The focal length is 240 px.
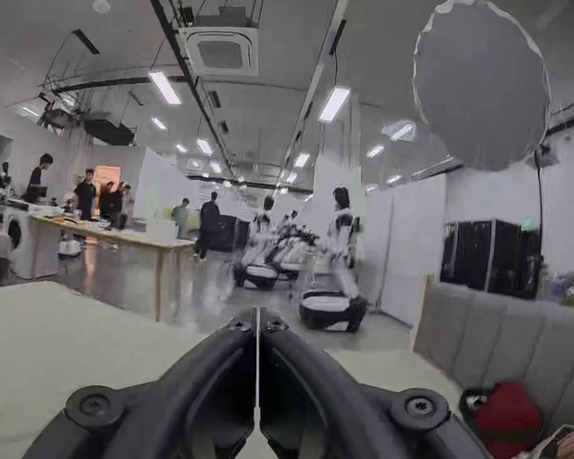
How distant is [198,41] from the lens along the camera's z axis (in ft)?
7.398

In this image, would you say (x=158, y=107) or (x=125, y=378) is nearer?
(x=125, y=378)

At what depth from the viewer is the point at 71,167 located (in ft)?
16.721

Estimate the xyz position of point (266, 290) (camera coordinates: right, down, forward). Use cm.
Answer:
(-32.8, 100.7, 379.2)

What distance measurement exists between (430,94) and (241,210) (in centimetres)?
759.1

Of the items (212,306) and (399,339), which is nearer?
(399,339)

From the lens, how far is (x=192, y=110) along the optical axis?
6974 millimetres

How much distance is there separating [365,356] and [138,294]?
8.649 ft

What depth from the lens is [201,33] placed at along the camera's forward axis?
2.112 m

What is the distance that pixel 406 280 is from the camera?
8.857 feet

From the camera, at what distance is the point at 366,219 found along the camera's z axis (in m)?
3.964

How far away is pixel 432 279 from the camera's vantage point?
0.963 meters

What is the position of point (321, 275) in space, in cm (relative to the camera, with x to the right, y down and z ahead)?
(75.8, 99.2, 500.1)

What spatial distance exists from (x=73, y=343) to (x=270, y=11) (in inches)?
214.56

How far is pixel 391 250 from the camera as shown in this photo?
10.244ft

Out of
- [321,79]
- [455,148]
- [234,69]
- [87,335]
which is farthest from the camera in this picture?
[321,79]

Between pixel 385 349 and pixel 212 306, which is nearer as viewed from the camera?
pixel 385 349

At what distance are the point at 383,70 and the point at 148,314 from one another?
6629mm

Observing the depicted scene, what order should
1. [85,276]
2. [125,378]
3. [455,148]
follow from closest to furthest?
1. [125,378]
2. [455,148]
3. [85,276]

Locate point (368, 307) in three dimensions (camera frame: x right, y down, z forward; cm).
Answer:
(123.7, 116.6, 331.5)

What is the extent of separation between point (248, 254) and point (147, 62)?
233.52 inches

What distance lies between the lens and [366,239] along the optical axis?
388.5 centimetres

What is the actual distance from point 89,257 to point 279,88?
6.505 m
